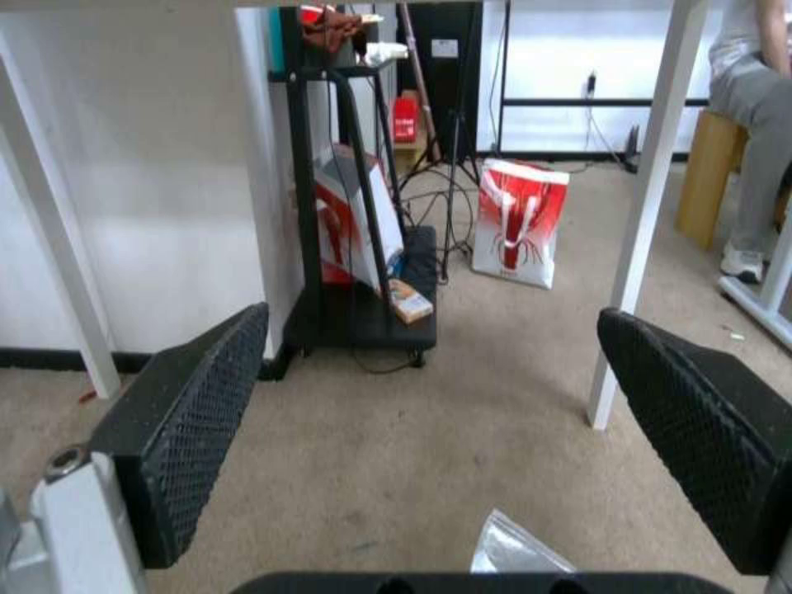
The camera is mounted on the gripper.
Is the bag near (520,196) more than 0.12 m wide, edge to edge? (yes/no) Yes.
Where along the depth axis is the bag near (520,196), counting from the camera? 1.38 m.
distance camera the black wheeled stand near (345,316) 1.17 m.
